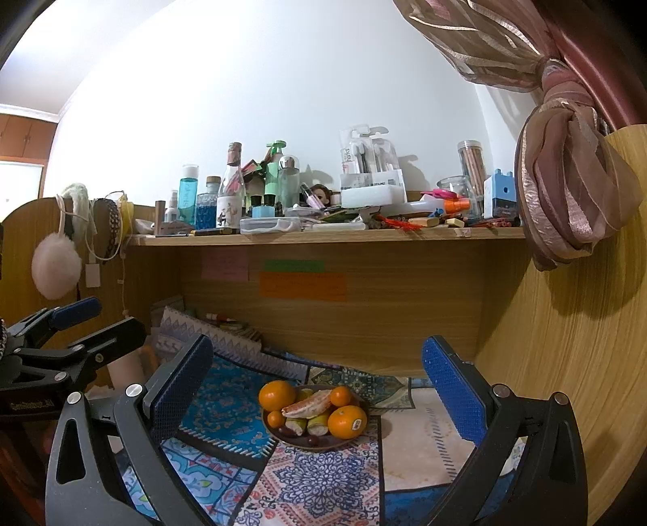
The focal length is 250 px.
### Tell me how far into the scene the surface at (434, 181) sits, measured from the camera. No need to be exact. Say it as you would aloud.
Four hundred eighty-seven millimetres.

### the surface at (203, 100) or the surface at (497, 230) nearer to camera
The surface at (497, 230).

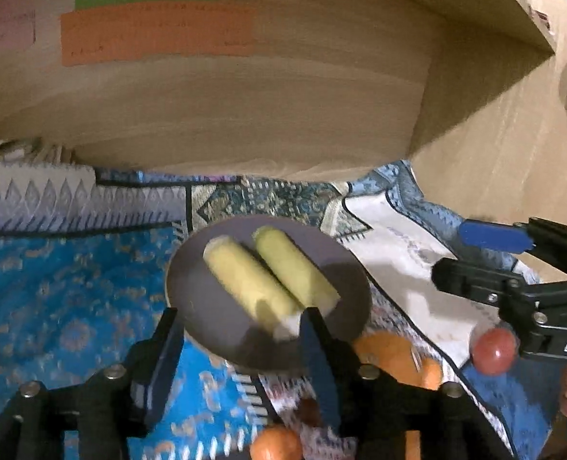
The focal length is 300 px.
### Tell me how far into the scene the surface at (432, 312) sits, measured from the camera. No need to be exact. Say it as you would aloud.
Two hundred ninety-three millimetres.

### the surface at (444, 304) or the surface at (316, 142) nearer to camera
The surface at (444, 304).

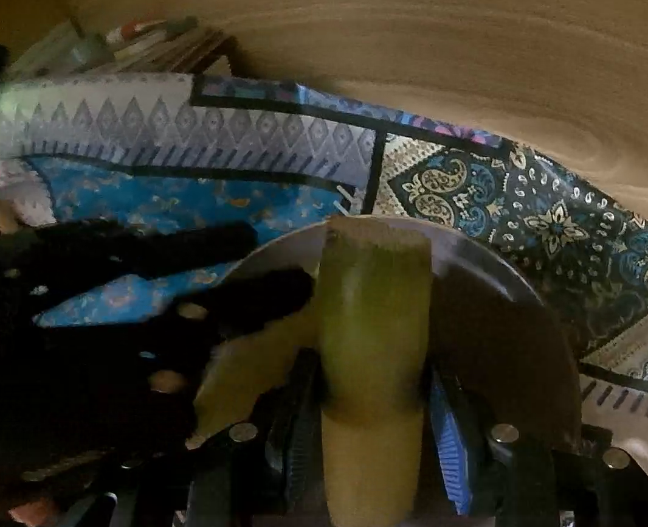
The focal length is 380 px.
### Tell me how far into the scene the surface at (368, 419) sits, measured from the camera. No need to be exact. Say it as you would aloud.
One hundred two millimetres.

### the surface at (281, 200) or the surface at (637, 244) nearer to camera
The surface at (637, 244).

